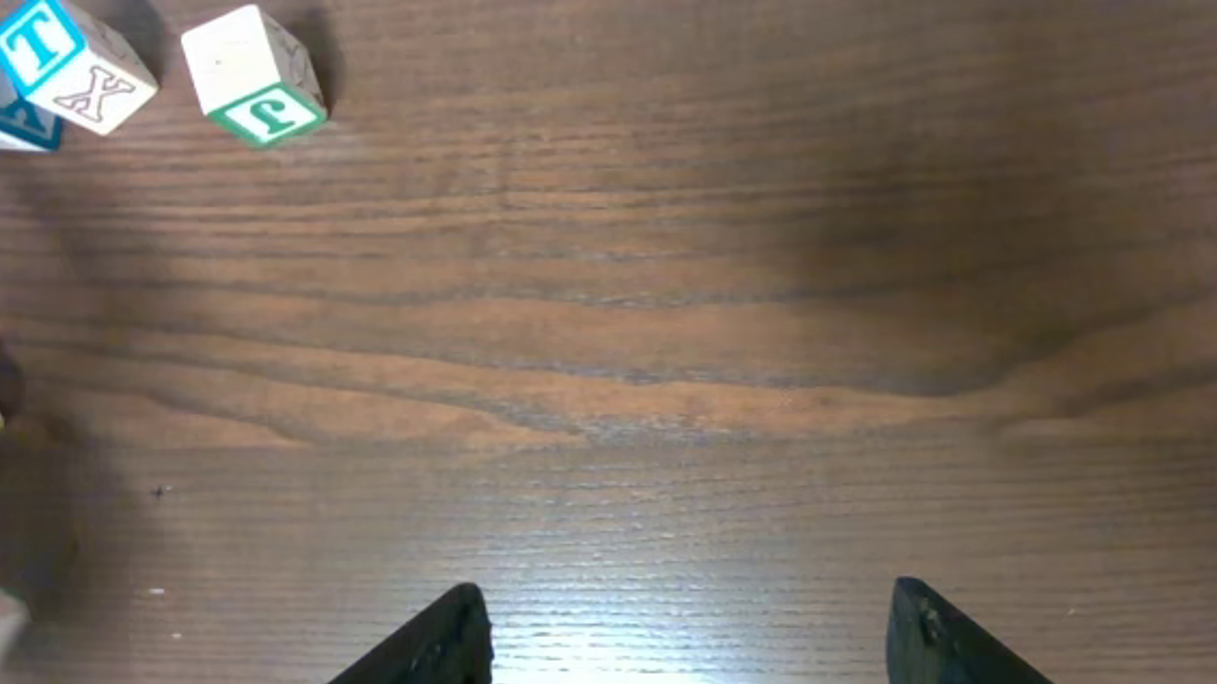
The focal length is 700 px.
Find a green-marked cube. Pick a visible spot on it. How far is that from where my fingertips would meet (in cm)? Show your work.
Where the fingertips would meet: at (674, 642), depth ~ 9.5 cm
Green-marked cube: at (247, 61), depth ~ 23.2 cm
Forward = object depth - fingertip depth = 23.2 - 9.5 = 13.7 cm
Right of the fingertips ~ -14.3 cm
Down from the fingertips ~ -14.3 cm
Total distance = sqrt(forward**2 + right**2 + down**2) = sqrt(13.7**2 + (-14.3)**2 + (-14.3)**2) = 24.4 cm
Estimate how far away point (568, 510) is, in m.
0.24
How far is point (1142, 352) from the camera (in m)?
0.22
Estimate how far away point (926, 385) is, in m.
0.23
